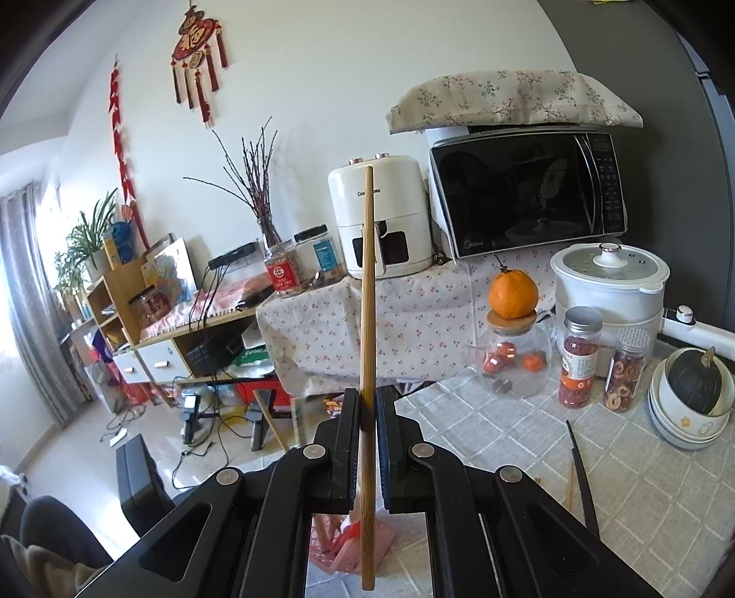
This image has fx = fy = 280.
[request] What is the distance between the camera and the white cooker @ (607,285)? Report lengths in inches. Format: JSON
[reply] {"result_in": 11.3}
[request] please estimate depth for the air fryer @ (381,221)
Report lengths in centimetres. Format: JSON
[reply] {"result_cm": 60.9}
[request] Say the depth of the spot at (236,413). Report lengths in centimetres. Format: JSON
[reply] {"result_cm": 102.9}
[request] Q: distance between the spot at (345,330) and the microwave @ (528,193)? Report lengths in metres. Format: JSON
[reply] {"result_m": 0.551}
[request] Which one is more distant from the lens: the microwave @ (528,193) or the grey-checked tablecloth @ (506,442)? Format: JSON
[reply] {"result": "microwave"}
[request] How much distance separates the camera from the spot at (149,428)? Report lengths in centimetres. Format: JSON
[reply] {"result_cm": 109.7}
